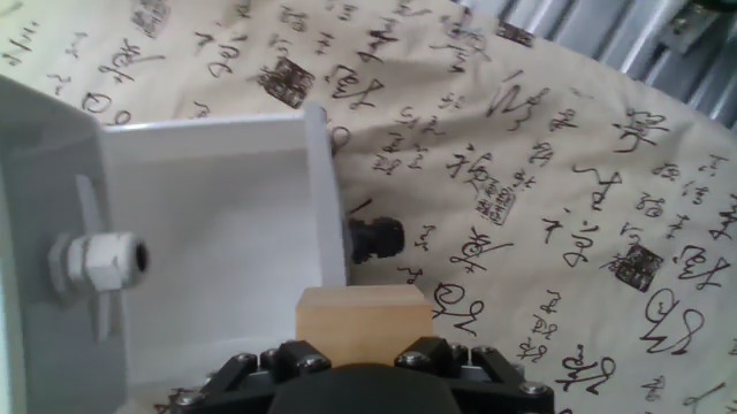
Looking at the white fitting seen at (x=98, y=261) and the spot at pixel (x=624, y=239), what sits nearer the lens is the white fitting seen at (x=98, y=261).
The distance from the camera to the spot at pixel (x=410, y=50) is 37.9 cm.
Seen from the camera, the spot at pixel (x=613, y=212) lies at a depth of 40.9 cm.
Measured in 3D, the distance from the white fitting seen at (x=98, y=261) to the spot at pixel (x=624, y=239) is 36.4 cm.
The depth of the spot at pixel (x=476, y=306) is 40.3 cm.
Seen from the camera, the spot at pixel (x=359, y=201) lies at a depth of 40.3 cm.
